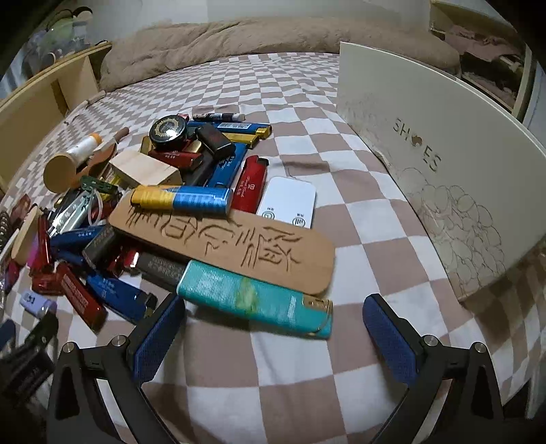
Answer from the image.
**is the teal lighter at (209, 286) thinner than 5 cm across
[A] No [B] Yes**
B

**Compute the depth of the carved wooden plaque at (247, 244) in camera coordinates.
[A] 26.6 cm [B] 12.2 cm**
B

**Which object, the teal lighter at (209, 286) or the white card at (289, 199), has more distance to the camera?
[A] the teal lighter [B] the white card**
B

